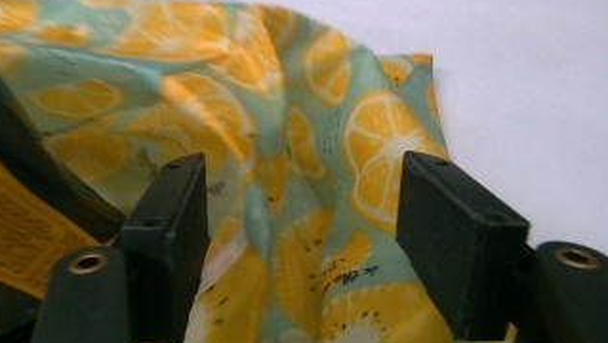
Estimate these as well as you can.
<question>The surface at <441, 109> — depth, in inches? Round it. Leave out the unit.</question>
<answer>8</answer>
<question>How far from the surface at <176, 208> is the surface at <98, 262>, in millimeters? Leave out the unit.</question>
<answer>16</answer>
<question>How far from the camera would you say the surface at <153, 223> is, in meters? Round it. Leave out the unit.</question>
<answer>0.07</answer>
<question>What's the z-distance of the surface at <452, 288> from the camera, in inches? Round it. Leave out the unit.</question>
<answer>3</answer>
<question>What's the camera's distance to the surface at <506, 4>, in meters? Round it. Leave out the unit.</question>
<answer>0.25</answer>
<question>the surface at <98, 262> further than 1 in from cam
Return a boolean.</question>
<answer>true</answer>
